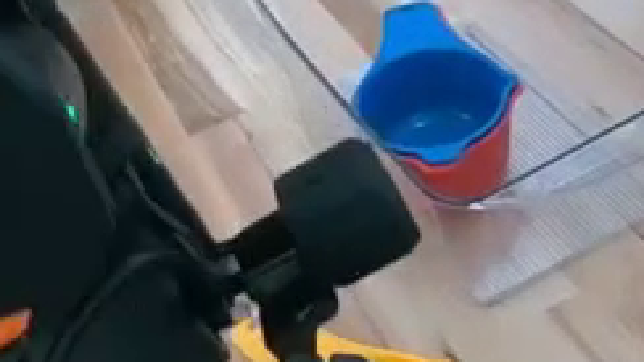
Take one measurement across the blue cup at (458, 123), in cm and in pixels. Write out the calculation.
Real size: about 9.7 cm
Opposite edges: (376, 52), (508, 166)
Size in the image = sqrt((508 - 376)^2 + (166 - 52)^2) = 174 px
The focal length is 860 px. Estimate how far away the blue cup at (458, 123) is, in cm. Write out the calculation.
Depth = focal length * real size / size in the image = 860 * 9.7 / 174 = 47.9 cm
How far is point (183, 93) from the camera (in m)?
0.607
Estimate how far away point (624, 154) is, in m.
0.476
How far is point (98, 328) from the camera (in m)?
0.234
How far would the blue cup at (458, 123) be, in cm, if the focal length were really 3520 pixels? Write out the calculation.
Depth = focal length * real size / size in the image = 3520 * 9.7 / 174 = 196.2 cm
